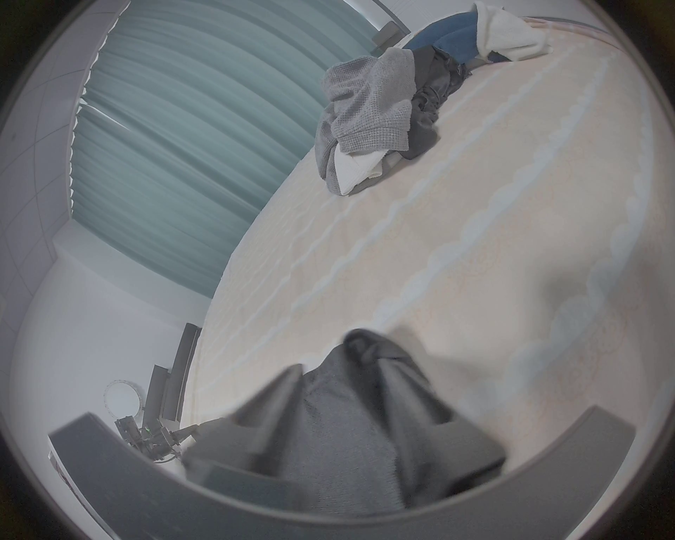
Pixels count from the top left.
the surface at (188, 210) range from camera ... 1.36 m.
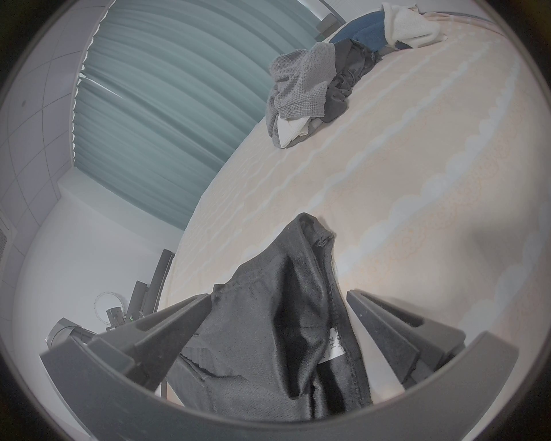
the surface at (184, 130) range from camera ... 1.24 m.
